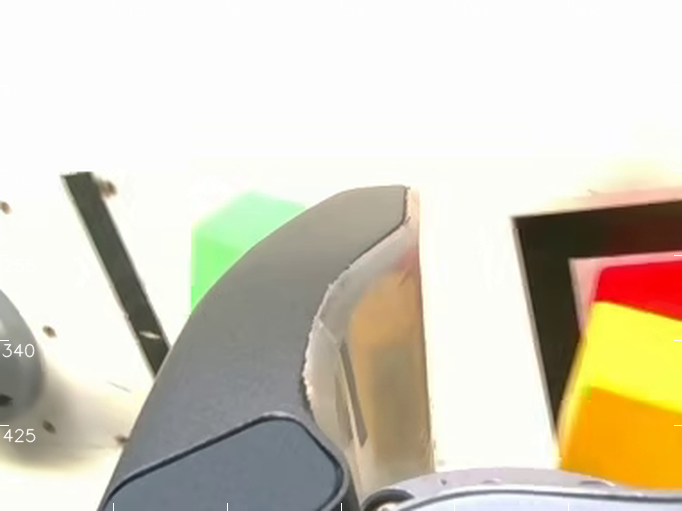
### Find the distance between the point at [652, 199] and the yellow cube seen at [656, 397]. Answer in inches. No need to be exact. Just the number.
3

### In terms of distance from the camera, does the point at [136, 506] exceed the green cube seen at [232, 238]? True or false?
False.

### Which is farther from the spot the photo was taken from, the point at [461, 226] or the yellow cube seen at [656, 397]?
point at [461, 226]

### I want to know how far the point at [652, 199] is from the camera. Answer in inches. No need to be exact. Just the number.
8

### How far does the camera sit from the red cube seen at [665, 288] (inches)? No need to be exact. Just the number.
8

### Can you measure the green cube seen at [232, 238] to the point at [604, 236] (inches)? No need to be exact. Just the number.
5

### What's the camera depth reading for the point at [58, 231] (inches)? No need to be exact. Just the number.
13

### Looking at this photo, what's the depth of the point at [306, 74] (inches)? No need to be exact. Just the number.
10

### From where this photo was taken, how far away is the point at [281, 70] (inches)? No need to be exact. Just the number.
10

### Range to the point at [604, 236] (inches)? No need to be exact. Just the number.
9

